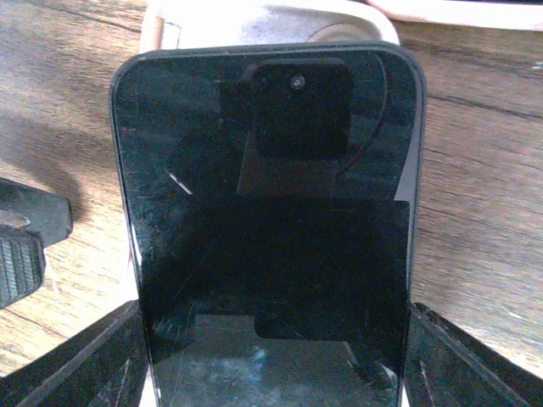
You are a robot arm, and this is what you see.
Could you tell me how far apart the surface at (473, 186) and the surface at (292, 288) really are, in cm?
approximately 6.2 cm

How far back from the lens is the surface at (392, 73), in cm?
approximately 7.1 cm

Looking at this photo, would you say the surface at (473, 186) is nearer to the camera than the surface at (402, 149)? Reply YES or NO.
NO

How far away from the viewer does the surface at (184, 280) sit, in cm?
approximately 8.6 cm

How far away from the viewer does the surface at (268, 376) sit, in cm?
approximately 9.1 cm

How far from the camera would you say the surface at (391, 163) is, in cm?
approximately 7.7 cm

I'd like to know the distance between the surface at (392, 73) and the surface at (391, 163). In cm, please.
approximately 2.0 cm

Report the depth value at the surface at (292, 288). In cm, please.
approximately 8.5 cm

